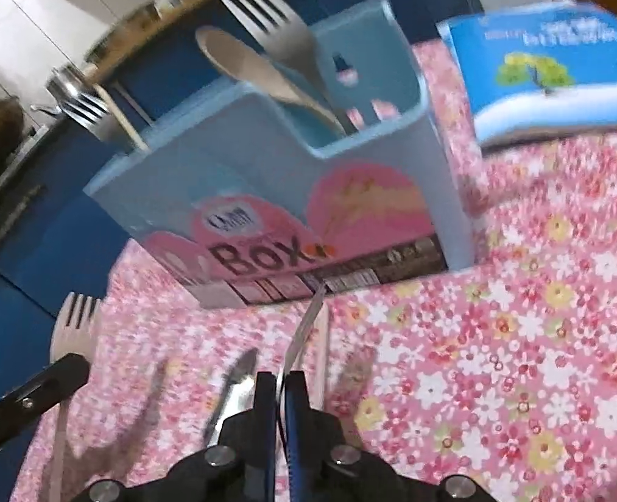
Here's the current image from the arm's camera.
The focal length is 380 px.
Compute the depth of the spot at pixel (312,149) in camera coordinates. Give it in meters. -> 0.137
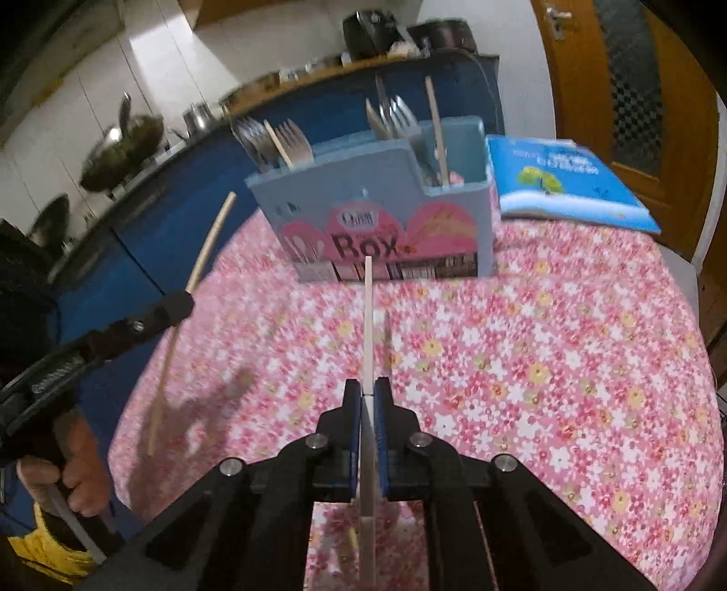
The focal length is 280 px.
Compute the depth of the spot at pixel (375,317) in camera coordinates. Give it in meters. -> 0.208
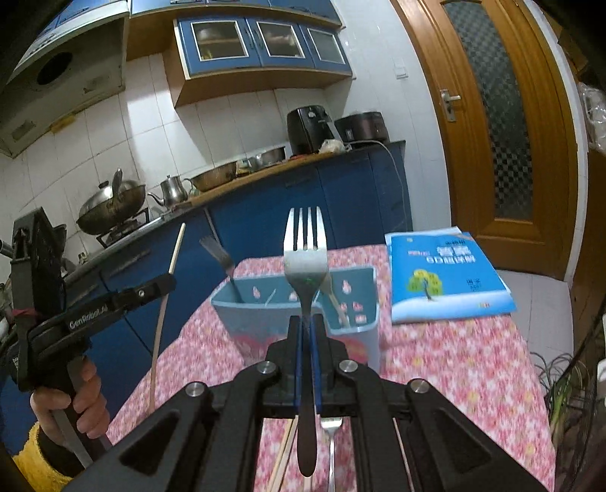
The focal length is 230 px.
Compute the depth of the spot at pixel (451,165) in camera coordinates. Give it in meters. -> 1.000
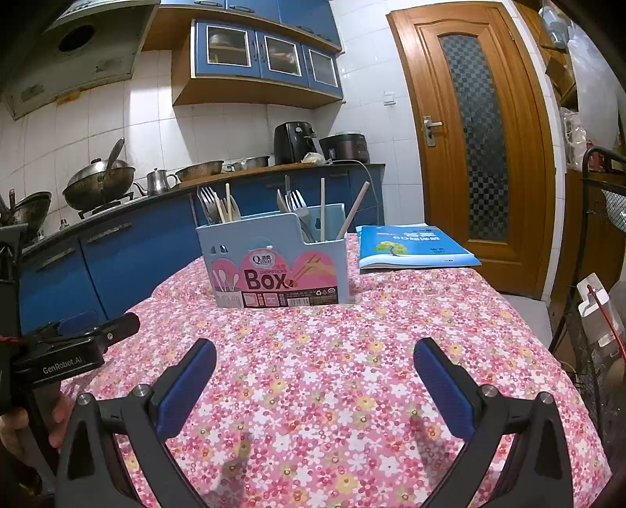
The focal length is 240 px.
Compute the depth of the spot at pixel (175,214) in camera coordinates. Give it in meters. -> 0.626
